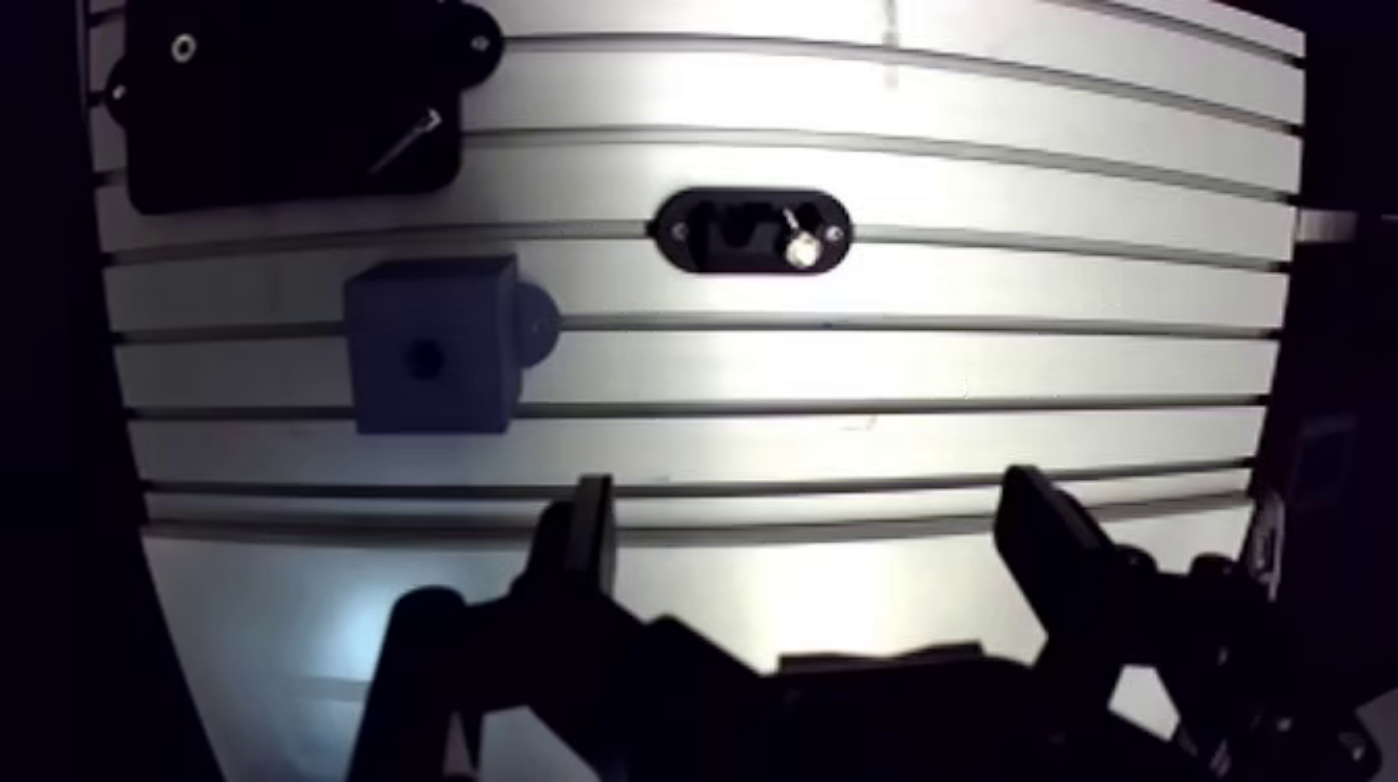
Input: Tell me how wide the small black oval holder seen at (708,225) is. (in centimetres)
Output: It measures about 4.5 cm.
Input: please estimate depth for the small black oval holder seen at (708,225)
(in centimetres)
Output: Roughly 40.3 cm from the viewpoint.
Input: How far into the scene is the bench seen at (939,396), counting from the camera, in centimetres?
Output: It's about 45.6 cm away.
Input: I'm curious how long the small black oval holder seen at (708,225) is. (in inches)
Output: My estimate is 4.3 in.
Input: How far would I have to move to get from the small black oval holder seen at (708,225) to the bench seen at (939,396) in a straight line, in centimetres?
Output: They're about 17.3 cm apart.
